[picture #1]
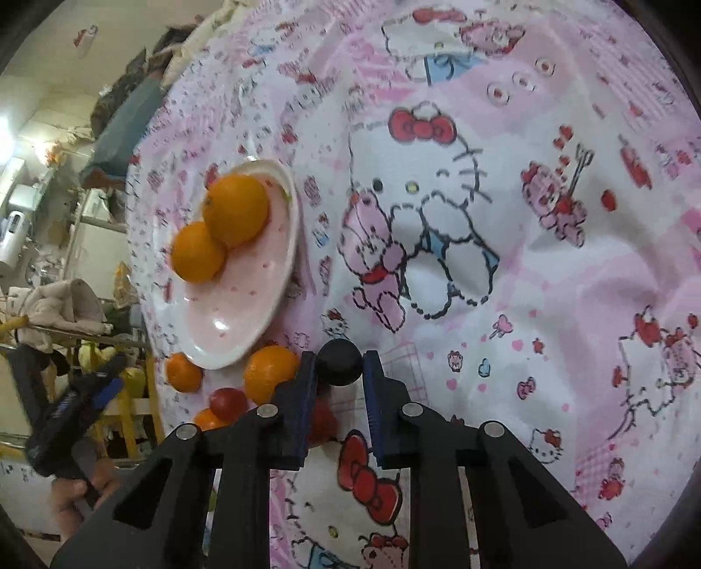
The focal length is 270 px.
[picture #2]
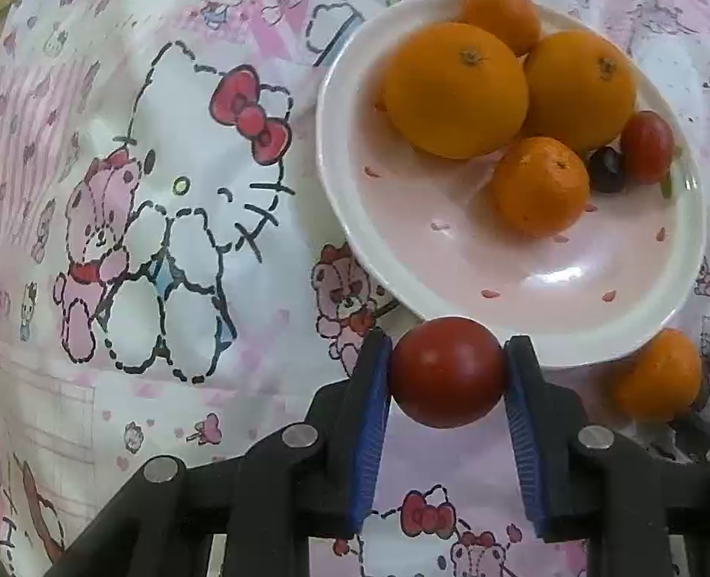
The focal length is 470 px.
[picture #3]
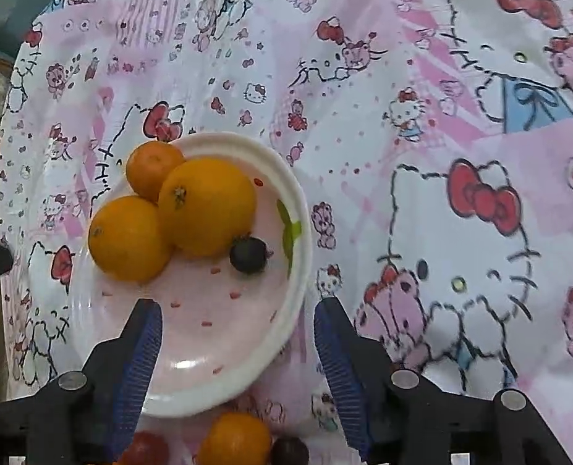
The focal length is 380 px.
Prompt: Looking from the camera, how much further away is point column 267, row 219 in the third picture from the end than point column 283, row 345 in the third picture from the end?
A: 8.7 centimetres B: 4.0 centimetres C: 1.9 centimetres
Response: B

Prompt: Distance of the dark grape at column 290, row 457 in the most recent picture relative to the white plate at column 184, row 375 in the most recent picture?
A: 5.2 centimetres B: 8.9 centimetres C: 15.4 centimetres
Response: B

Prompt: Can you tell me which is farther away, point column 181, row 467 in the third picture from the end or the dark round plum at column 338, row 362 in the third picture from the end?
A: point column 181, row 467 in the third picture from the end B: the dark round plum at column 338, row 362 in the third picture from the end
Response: B

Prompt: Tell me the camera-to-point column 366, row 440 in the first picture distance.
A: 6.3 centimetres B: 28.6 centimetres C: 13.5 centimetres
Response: C

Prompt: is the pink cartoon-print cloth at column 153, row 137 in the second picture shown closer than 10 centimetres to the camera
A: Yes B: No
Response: B

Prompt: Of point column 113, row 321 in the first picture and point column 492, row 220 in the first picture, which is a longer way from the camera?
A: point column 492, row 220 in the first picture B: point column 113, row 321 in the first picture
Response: B

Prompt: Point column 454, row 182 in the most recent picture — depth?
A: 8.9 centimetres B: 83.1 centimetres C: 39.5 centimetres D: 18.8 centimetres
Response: D

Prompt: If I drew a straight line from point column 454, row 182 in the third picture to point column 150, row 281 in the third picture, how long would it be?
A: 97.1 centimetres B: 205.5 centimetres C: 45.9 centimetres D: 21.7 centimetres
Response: D

